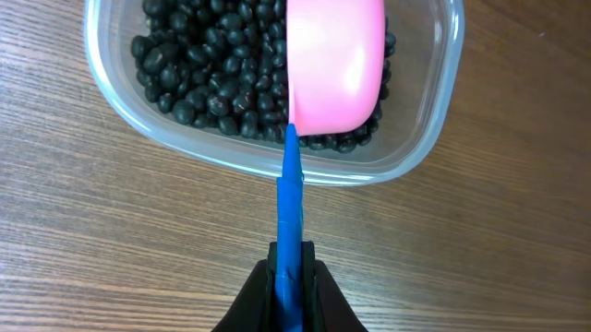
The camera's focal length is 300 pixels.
(1) In this picture, how far from the camera is point (328, 310), in cm? No need to be exact.
Solution: 6
(2) So how far away from us is point (572, 139) in this picture, in cm? No need to be exact.
Solution: 28
(3) Which one's nearer, point (589, 72) or point (178, 109)?
Solution: point (178, 109)
(4) Need depth of point (227, 73) from the camera. [cm] No need to be exact.
Solution: 16
(5) Compute the depth of point (174, 309) in camera coordinates. [cm] No need to be exact.
Solution: 20
(6) what depth is point (410, 137) at
[cm] No need to be exact.
Solution: 15
(7) Can you measure point (589, 72) to point (410, 137), in cm? No need to be exact.
Solution: 26
